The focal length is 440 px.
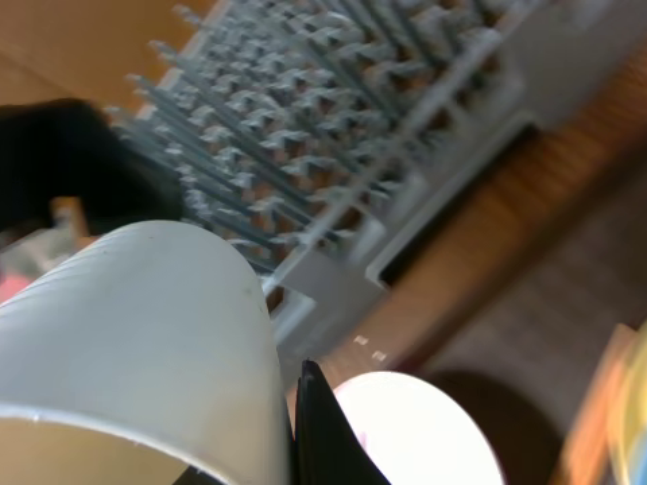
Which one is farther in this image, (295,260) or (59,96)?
(59,96)

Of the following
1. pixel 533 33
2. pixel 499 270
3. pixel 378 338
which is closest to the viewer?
pixel 533 33

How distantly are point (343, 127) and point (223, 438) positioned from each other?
1.230 ft

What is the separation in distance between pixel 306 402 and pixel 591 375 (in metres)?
0.235

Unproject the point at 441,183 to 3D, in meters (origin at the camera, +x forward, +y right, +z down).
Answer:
(0.291, 0.075, -0.038)

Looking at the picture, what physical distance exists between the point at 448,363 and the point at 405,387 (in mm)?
54

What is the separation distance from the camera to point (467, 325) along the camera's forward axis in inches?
11.68

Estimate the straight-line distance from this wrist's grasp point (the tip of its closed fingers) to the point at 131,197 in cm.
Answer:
11.9

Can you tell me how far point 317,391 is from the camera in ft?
0.258

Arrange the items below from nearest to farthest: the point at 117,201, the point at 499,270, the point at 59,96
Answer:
the point at 117,201
the point at 499,270
the point at 59,96

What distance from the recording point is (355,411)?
10.55 inches

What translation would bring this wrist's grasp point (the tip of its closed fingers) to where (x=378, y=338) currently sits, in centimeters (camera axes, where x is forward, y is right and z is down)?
(23.6, 4.9, 3.7)

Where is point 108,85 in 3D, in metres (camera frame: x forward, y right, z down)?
(0.669, -0.346, -0.253)

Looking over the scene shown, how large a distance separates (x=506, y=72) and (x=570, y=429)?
0.654ft

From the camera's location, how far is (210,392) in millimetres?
63

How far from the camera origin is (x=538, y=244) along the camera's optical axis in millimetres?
288

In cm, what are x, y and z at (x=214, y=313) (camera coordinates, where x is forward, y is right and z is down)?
(8.5, -2.2, 1.4)

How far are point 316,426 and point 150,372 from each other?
2.6 centimetres

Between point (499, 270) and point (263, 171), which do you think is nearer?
point (499, 270)

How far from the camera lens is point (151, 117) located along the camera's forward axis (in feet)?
1.799

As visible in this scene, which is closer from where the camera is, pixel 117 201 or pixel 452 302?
pixel 117 201

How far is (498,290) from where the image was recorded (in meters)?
0.293

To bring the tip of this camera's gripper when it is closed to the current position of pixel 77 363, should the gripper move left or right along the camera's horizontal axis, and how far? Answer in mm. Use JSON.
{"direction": "left", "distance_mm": 24}

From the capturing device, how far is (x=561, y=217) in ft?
0.936

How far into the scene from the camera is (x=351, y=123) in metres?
0.401

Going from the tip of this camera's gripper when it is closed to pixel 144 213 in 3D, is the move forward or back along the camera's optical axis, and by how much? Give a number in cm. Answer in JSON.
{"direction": "forward", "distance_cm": 8.1}

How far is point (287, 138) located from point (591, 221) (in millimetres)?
276
